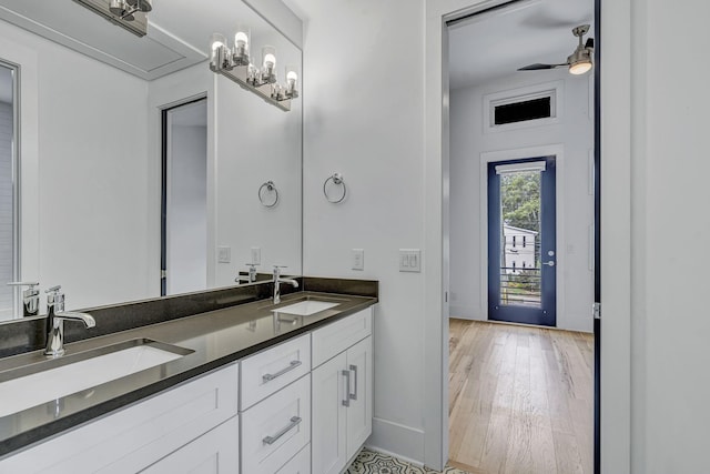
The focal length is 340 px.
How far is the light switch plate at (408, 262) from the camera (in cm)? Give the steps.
Endpoints: (410, 249), (410, 272)
Real size ≈ 12.7 cm
Size in pixels = 272 - 249 = 23 px
Depth = focal length × real size / size in pixels = 340 × 12.7 / 23 = 187.7 cm
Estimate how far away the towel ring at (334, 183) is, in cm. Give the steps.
Endpoints: (334, 172), (334, 204)
Real size ≈ 19.3 cm
Size in pixels = 204 - 172 = 32 px
Depth = focal length × real size / size in pixels = 340 × 19.3 / 32 = 205.1 cm
